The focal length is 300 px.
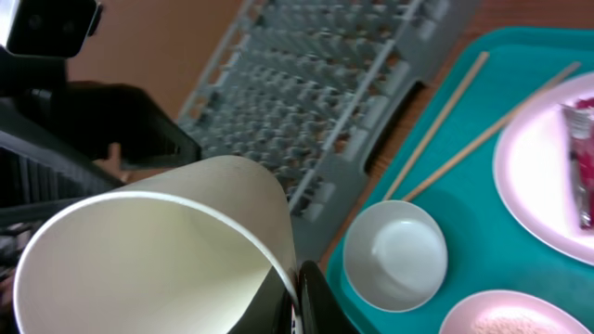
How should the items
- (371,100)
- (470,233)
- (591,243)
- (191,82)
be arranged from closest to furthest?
(591,243)
(470,233)
(371,100)
(191,82)

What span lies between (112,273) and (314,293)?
83mm

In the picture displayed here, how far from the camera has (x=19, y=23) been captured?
15.6 centimetres

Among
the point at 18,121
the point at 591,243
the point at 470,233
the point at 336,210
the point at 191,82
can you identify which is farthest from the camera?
the point at 191,82

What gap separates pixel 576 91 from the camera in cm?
29.6

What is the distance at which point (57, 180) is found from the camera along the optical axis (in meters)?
0.153

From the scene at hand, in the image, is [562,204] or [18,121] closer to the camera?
[18,121]

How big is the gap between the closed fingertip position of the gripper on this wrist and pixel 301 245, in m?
0.332

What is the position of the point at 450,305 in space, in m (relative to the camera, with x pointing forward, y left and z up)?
(0.317, -0.166, -0.149)

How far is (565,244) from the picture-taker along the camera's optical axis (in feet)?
0.885

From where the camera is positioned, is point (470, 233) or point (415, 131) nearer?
point (470, 233)

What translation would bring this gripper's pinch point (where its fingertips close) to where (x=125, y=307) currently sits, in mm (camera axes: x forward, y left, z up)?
(11, 60, -15)

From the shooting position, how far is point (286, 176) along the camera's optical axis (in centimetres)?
52.9

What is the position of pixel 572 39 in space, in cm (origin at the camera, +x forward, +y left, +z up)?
(32.2, -30.0, 13.6)

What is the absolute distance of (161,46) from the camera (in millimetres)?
707

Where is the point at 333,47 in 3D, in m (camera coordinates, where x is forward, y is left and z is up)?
(0.537, -0.070, 0.211)

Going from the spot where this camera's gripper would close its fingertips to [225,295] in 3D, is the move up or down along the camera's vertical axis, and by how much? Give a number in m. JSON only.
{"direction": "down", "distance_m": 0.019}

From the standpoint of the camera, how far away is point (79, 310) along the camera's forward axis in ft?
0.318

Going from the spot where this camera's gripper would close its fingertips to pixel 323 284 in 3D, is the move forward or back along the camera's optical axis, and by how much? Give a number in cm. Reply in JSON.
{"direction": "back", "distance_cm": 1.9}

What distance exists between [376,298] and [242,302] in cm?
25.7

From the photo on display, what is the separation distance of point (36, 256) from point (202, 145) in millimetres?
701

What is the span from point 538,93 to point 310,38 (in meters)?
0.400

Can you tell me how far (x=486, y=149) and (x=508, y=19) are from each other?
0.183 meters

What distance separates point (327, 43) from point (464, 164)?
34.4 centimetres

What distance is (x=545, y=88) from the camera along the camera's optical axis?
32.9 cm

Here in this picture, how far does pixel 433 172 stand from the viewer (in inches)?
14.92

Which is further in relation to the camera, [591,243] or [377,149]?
[377,149]
